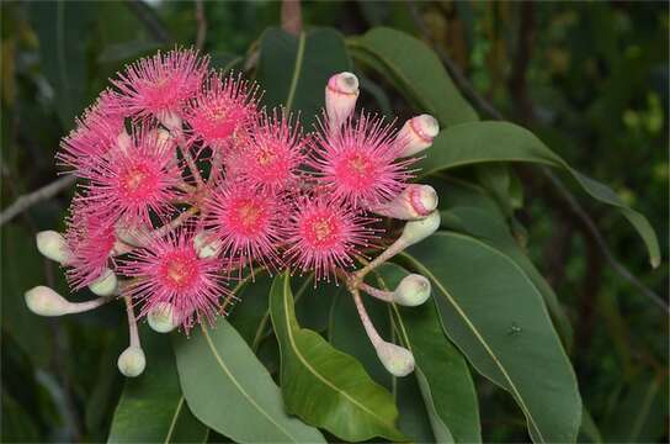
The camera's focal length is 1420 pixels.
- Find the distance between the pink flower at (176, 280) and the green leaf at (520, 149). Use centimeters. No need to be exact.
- 16 cm
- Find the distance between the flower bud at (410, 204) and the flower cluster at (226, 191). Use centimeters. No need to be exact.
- 7 cm
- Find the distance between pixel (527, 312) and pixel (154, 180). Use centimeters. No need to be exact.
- 15 cm
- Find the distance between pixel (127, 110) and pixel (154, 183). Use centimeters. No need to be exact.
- 4 cm
